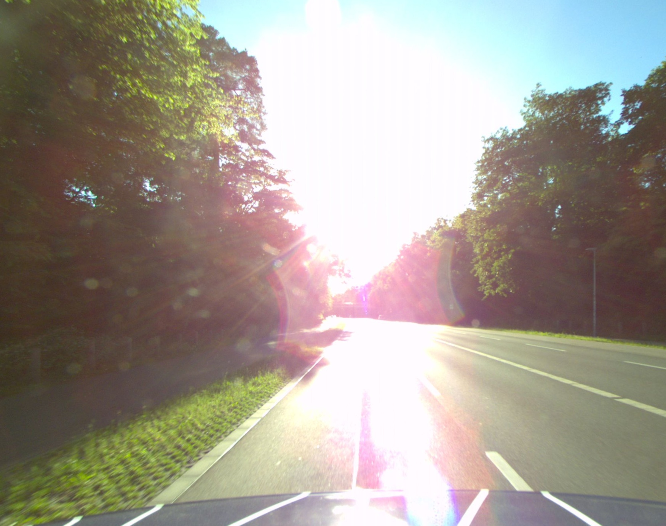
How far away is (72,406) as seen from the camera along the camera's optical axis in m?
6.82

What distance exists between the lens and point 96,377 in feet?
31.9

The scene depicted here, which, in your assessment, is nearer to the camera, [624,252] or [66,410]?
[66,410]

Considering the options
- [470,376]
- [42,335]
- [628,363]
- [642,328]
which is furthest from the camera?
[642,328]

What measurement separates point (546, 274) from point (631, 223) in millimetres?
6335

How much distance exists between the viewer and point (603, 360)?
31.2 ft

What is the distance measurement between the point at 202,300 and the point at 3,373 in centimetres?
1885

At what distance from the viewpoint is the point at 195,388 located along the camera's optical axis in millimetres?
8269

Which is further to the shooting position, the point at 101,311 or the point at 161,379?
the point at 101,311

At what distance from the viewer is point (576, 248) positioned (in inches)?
1018

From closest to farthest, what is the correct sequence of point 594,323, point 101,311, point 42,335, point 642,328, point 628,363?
point 628,363
point 42,335
point 101,311
point 642,328
point 594,323

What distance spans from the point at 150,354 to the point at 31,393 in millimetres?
6383

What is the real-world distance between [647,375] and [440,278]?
166 ft

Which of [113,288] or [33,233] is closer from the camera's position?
[33,233]

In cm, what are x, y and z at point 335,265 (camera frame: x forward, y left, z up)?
(5755, -75, -70)

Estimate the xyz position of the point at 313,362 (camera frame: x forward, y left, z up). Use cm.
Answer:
(1243, 67, -367)

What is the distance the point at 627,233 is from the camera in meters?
18.4

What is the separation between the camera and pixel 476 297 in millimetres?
49417

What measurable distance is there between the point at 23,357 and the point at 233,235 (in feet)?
36.8

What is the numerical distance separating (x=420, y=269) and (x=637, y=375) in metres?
66.1

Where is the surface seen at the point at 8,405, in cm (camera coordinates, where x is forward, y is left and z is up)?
(701, 619, -280)

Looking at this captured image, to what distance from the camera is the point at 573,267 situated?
2548 centimetres

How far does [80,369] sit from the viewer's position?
9.94m
